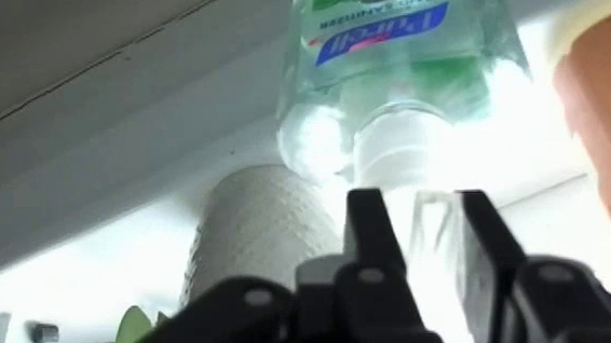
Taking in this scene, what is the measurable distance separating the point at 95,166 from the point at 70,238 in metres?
0.06

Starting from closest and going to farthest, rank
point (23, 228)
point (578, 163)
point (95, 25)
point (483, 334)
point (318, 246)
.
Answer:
point (483, 334) → point (318, 246) → point (578, 163) → point (23, 228) → point (95, 25)

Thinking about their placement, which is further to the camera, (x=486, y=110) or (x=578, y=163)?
(x=578, y=163)

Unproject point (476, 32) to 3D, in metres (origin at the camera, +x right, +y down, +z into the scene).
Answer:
(0.045, -0.036, 0.208)

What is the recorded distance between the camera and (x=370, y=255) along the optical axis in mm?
141

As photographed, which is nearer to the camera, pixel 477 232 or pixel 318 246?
pixel 477 232

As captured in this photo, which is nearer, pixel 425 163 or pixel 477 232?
pixel 477 232

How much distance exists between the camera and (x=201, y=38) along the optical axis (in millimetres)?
495

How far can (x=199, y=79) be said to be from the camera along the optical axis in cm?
46.0

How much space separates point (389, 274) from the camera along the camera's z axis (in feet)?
0.42

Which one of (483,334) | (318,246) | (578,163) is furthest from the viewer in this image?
(578,163)

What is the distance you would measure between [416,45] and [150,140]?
0.25 m

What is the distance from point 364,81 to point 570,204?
0.22 m

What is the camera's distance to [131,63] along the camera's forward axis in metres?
0.52

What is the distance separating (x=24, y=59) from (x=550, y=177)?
1.239ft

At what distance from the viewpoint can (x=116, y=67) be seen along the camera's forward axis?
52.8 cm

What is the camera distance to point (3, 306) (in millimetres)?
437

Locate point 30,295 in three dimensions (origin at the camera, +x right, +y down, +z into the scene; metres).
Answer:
(-0.151, 0.068, 0.431)

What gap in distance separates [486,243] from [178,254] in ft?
0.95

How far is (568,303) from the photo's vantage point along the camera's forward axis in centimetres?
12.1

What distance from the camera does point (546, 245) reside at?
1.262 ft

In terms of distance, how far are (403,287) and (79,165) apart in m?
0.36

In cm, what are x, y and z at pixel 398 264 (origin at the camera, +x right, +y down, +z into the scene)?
(1.6, 1.6, 13.5)
